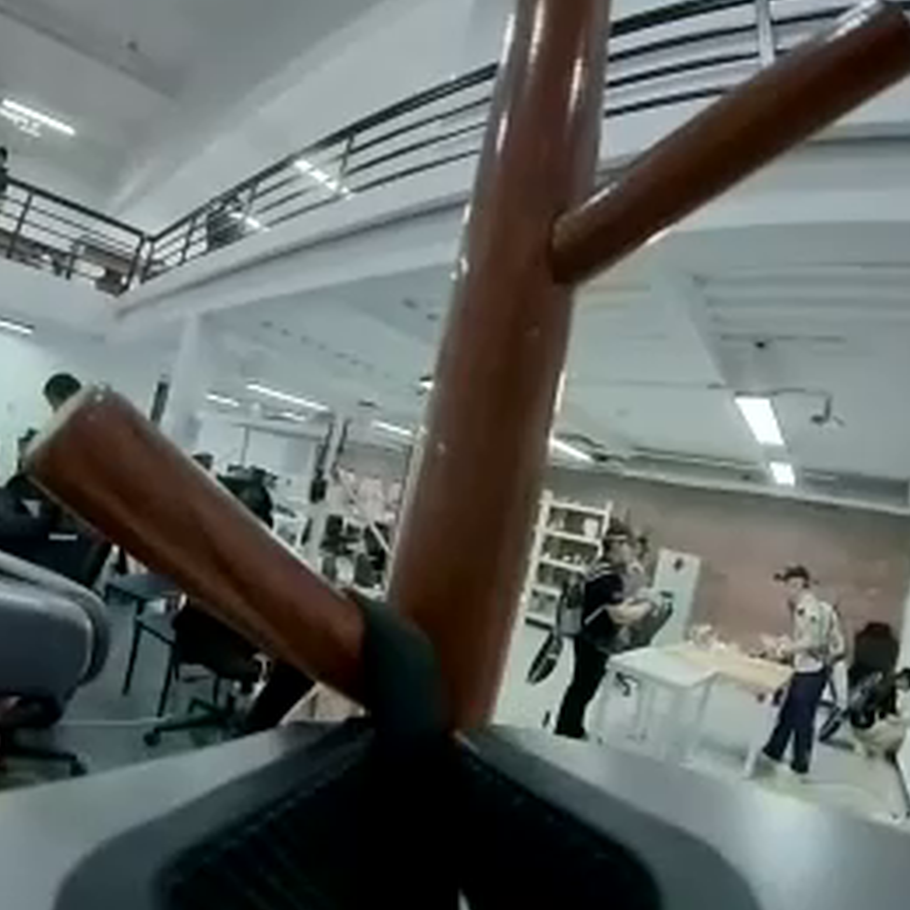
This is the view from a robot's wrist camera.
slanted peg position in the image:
(183, 523)
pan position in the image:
no pan in view
